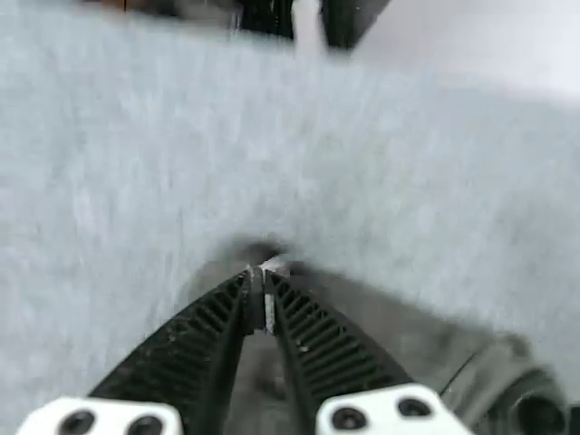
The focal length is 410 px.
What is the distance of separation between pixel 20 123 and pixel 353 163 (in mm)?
211

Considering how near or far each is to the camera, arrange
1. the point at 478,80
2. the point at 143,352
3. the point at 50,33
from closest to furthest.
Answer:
1. the point at 143,352
2. the point at 50,33
3. the point at 478,80

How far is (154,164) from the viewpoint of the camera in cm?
25.3

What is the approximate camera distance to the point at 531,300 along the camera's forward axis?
302 millimetres

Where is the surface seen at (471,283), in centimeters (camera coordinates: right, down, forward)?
(13.5, 4.9, 29.0)

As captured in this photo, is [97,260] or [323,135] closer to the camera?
[97,260]

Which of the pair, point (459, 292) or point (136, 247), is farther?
point (459, 292)

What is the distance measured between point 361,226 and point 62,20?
23.7cm

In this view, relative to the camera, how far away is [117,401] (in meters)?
0.08

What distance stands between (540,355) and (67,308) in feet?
0.99

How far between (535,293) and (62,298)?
314 millimetres

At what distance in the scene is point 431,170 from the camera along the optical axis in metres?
0.31

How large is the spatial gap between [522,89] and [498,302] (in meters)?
0.21

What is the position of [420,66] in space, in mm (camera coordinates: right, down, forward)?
(122, -126, 356)

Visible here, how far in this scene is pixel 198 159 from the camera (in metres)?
0.26

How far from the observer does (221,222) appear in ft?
0.83

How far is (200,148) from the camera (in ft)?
0.87

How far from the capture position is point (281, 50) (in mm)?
311

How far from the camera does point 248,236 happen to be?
0.25m

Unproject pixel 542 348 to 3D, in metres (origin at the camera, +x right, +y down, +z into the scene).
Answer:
(0.184, 0.095, 0.289)

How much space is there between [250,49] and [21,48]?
0.15 metres

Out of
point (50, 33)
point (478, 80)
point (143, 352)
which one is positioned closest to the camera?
point (143, 352)

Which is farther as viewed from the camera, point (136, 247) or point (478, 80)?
point (478, 80)
